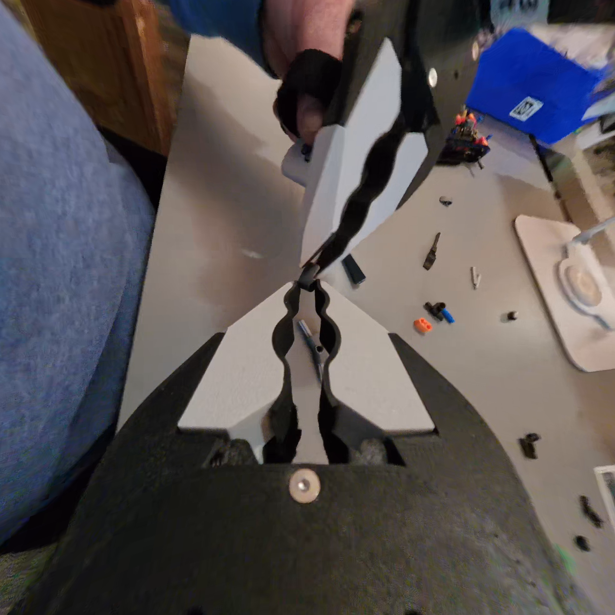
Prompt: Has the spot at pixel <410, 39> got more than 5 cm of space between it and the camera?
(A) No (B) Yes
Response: B

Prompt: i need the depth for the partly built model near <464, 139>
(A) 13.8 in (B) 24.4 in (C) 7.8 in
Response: A

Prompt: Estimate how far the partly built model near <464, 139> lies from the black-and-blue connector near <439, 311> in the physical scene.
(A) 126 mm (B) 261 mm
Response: B

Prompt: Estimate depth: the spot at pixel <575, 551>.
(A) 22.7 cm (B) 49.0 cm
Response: A

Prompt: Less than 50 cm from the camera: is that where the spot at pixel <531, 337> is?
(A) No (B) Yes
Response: B

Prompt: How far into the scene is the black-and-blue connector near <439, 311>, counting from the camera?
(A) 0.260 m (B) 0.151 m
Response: A

